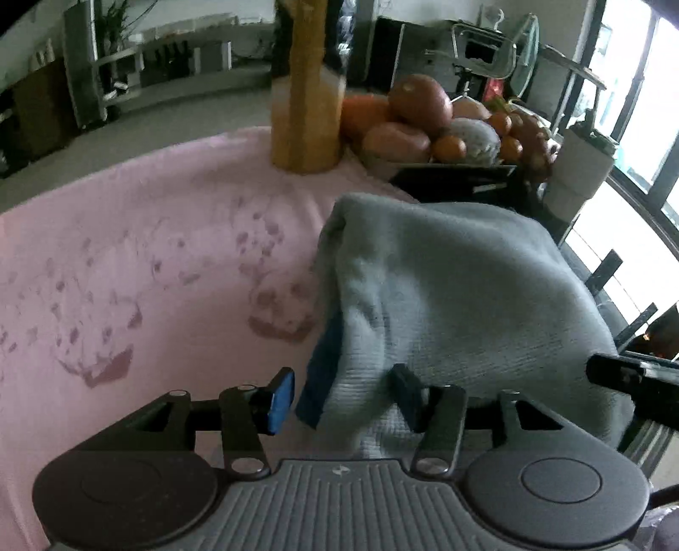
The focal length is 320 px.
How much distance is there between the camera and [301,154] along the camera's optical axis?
12.84 inches

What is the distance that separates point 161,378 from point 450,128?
393 mm

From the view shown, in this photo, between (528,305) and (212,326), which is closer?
(528,305)

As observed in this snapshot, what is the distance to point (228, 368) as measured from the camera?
19.5 centimetres

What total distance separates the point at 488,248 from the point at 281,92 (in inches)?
10.20

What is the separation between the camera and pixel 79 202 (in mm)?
290

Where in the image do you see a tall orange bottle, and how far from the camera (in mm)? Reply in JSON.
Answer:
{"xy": [306, 106], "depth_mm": 282}

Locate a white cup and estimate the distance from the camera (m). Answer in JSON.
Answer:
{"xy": [579, 170], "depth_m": 0.309}

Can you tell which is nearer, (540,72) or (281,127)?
(281,127)

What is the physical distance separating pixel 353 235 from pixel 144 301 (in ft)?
0.57

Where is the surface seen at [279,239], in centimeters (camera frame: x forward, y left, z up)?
(27.2, 5.7, 5.3)

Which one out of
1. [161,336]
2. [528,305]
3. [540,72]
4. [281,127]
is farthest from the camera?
[540,72]

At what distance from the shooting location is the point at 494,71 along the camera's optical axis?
1.22m

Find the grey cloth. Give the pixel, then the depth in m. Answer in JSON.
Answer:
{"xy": [450, 297], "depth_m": 0.178}

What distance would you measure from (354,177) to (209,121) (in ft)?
4.88

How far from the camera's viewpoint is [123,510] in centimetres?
3.8

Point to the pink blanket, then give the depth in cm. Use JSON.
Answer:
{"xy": [140, 254], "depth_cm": 24.7}

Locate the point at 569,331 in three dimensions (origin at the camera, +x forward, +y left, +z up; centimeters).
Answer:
(15.9, -13.9, -2.0)

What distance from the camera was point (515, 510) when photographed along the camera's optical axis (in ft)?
0.14

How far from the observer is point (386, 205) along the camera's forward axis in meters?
0.21

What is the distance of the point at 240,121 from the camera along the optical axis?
1.37m
